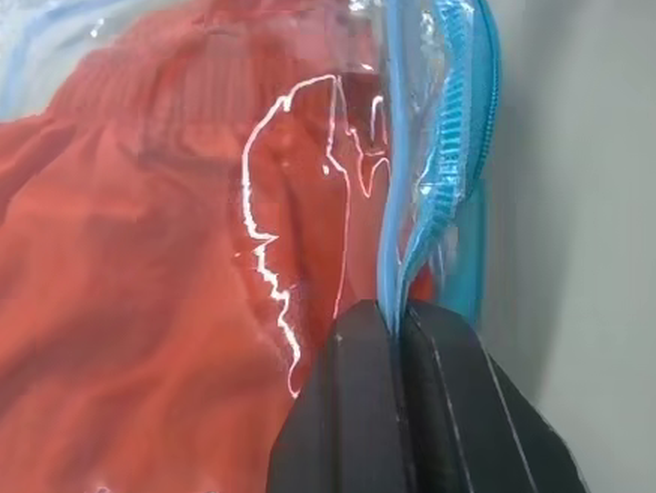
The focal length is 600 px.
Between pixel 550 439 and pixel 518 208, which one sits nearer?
pixel 550 439

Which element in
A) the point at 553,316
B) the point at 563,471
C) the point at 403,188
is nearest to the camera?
the point at 563,471

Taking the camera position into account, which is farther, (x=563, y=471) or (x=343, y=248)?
(x=343, y=248)

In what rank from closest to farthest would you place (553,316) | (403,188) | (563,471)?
1. (563,471)
2. (403,188)
3. (553,316)

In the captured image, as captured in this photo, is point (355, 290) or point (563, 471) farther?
point (355, 290)

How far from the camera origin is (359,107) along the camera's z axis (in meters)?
0.138

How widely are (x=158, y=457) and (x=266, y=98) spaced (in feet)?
0.283

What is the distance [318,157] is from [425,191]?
3.7cm

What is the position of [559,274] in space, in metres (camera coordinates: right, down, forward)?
(0.055, 0.007, 0.142)

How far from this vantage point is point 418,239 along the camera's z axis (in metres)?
0.095

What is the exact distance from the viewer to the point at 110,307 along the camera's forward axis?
13.2cm

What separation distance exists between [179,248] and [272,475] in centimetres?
8.2

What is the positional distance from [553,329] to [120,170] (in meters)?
0.110

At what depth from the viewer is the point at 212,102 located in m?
0.152

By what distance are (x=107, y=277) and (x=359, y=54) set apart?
0.262 ft

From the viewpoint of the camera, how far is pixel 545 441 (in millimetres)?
62

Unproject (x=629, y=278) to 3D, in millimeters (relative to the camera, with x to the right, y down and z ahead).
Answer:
(69, 7, 136)

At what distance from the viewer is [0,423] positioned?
0.431 ft

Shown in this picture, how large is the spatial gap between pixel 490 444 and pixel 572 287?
0.090 m

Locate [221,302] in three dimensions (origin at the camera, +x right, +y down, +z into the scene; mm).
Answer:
(-22, 12, 123)

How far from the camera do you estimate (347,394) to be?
6.5 centimetres

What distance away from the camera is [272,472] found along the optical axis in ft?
0.201

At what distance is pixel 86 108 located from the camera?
163 millimetres
